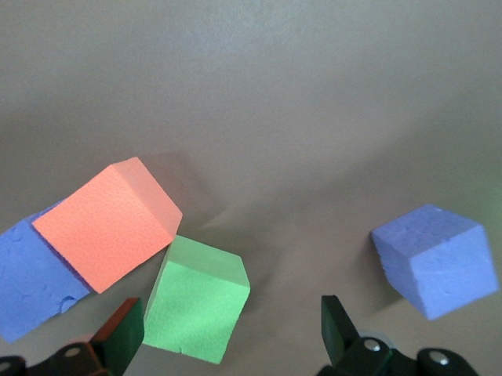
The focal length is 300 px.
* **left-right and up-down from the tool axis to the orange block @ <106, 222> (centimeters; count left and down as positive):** [7.6, -3.7]
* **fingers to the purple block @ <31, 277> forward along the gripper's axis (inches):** 0.8
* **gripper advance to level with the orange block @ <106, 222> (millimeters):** 22
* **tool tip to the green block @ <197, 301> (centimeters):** 4.6
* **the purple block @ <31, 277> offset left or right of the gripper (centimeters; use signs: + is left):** 12.4
